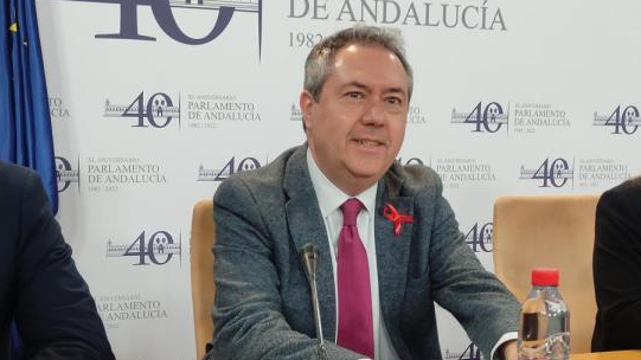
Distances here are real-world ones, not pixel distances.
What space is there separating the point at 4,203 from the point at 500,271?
4.59 feet

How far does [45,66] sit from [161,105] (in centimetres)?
45

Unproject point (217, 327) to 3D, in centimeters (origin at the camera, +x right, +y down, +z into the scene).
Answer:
(-21, 31, 185)

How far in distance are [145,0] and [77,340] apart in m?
2.07

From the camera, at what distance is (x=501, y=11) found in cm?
405

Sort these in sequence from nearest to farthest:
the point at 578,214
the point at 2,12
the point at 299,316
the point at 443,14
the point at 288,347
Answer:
the point at 288,347 → the point at 299,316 → the point at 578,214 → the point at 2,12 → the point at 443,14

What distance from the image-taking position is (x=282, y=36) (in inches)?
144

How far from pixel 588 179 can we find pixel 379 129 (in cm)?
241

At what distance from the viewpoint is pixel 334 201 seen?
2118 mm

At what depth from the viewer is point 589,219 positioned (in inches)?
105

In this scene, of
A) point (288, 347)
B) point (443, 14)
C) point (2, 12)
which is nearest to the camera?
point (288, 347)

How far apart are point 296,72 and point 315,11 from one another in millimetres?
266

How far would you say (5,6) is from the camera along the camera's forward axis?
10.3ft

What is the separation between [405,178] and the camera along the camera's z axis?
7.34ft

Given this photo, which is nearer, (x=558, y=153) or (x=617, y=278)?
(x=617, y=278)

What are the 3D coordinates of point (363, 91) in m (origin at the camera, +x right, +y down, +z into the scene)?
(0.10, -0.21, 2.20)

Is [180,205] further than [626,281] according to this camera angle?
Yes

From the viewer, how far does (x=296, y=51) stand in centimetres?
369

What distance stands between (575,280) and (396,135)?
83 centimetres

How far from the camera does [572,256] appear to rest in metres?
2.63

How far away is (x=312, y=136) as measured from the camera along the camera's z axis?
86.8 inches

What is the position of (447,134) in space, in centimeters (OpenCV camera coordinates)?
(55, -20, 397)

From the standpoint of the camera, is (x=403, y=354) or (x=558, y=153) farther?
(x=558, y=153)
